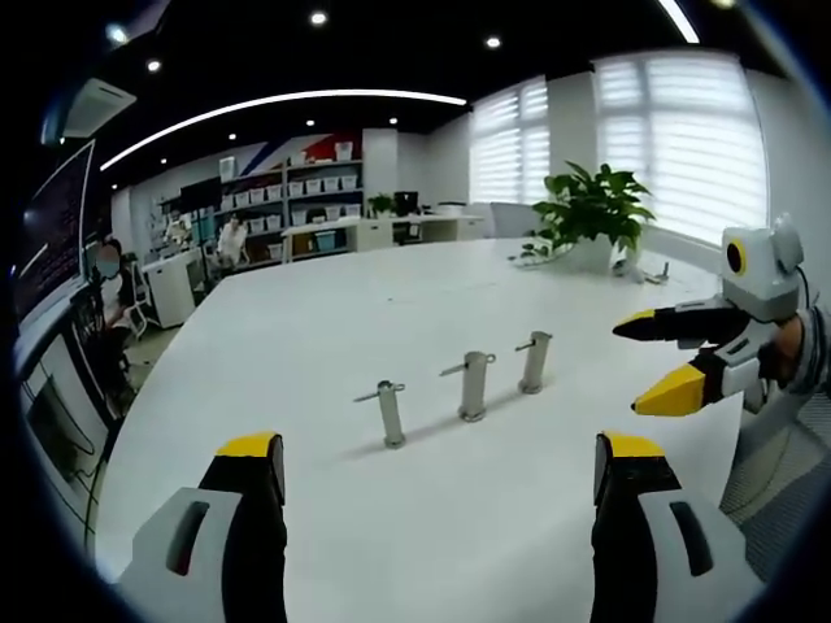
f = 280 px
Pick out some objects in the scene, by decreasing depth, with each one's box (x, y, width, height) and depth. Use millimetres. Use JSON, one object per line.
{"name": "white storage bin", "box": [340, 175, 17, 16], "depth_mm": 4630}
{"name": "white storage bin", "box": [335, 141, 18, 21], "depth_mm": 4388}
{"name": "white storage bin", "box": [305, 179, 17, 16], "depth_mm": 4336}
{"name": "white storage bin", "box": [266, 214, 16, 17], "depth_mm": 4253}
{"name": "white storage bin", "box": [248, 217, 17, 17], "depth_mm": 4139}
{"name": "white storage bin", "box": [266, 184, 16, 17], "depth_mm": 4061}
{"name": "white storage bin", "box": [249, 188, 17, 16], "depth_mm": 3944}
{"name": "green potted plant", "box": [369, 193, 27, 25], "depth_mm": 3290}
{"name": "white window blind", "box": [470, 77, 79, 127], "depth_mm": 3199}
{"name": "white desk", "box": [283, 214, 201, 49], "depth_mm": 2798}
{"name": "green potted plant", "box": [521, 161, 133, 112], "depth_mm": 703}
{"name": "white desk", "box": [96, 240, 644, 383], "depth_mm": 257}

